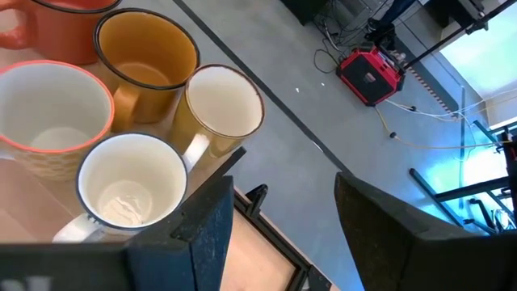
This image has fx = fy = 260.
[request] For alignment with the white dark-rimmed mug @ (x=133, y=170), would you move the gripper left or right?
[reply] left
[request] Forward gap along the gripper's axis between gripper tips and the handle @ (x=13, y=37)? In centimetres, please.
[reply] 21.2
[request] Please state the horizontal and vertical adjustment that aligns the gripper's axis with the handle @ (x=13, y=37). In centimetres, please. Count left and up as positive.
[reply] (28.1, 6.6)
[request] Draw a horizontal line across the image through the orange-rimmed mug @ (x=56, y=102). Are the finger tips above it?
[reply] no
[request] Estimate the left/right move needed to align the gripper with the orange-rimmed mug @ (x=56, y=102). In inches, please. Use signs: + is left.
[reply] 8.1
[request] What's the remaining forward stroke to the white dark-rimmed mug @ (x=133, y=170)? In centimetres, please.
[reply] 12.9
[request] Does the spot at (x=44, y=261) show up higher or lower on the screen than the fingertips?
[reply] lower
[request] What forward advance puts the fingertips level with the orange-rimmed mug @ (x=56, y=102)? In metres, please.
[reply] 0.151
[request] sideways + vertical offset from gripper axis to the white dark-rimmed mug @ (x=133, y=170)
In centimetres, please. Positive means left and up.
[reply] (13.1, -5.5)
